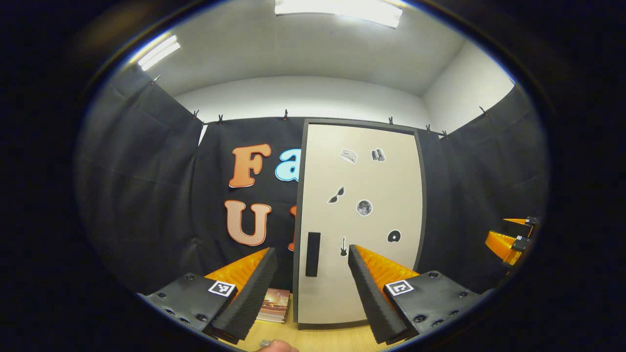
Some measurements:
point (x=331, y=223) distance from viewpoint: 14.9 inches.
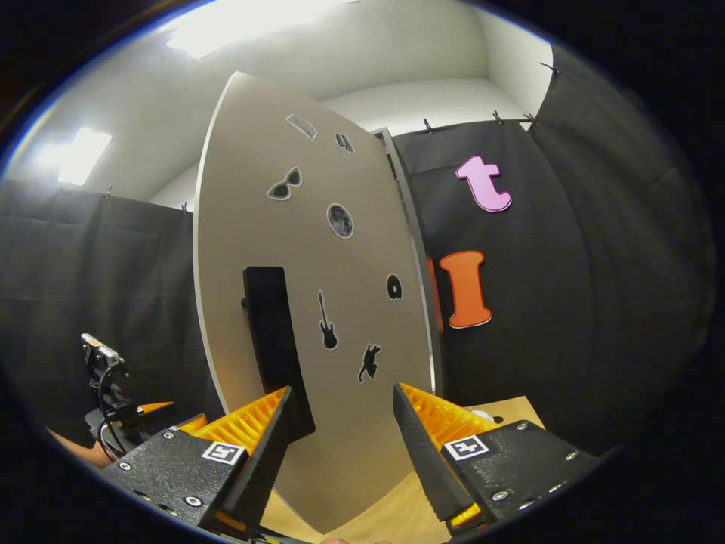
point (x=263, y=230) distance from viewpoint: 6.7 inches.
